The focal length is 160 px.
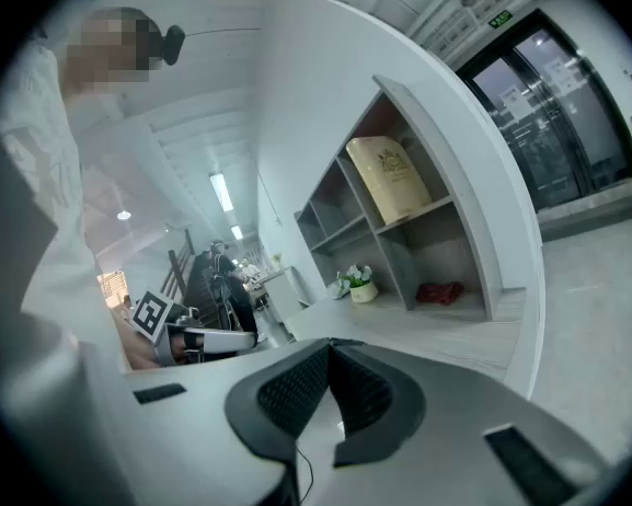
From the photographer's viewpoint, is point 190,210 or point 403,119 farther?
point 190,210

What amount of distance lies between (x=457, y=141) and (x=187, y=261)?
587.2cm

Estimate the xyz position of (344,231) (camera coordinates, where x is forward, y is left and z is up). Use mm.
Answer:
(678, -118, 90)

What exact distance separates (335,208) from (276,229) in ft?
5.446

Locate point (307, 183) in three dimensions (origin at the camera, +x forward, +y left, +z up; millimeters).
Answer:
(1074, 63, 470)

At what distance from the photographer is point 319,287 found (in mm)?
1715

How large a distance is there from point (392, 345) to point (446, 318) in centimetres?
15.7

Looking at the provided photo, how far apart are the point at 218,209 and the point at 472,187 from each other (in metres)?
3.856

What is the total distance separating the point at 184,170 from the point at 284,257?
2.000 metres

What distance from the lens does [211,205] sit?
9.791 ft

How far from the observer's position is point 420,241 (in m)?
0.483

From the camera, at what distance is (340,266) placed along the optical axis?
1.050m

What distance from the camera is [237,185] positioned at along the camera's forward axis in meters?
2.766

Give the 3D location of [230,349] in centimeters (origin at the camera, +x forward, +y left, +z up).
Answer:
(19.8, 12.0, -13.3)

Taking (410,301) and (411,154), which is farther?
(410,301)

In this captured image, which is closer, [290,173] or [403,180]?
[403,180]

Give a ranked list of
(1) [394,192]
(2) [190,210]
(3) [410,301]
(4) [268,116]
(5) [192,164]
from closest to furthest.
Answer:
(1) [394,192], (3) [410,301], (4) [268,116], (5) [192,164], (2) [190,210]

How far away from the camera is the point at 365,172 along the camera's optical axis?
0.362 meters

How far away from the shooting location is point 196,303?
371.0cm

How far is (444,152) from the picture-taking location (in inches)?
10.25

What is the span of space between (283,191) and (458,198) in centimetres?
150.3

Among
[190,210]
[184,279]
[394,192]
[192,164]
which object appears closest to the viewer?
[394,192]

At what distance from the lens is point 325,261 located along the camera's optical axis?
42.56 inches
